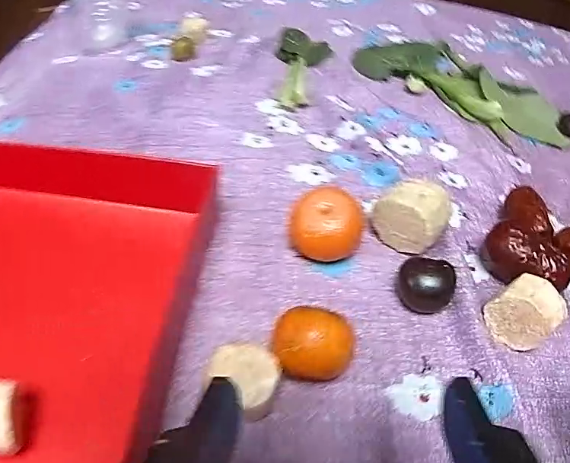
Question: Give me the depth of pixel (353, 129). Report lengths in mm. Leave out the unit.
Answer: 322

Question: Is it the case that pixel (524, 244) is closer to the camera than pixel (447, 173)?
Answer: Yes.

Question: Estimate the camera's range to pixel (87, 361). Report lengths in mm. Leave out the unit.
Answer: 181

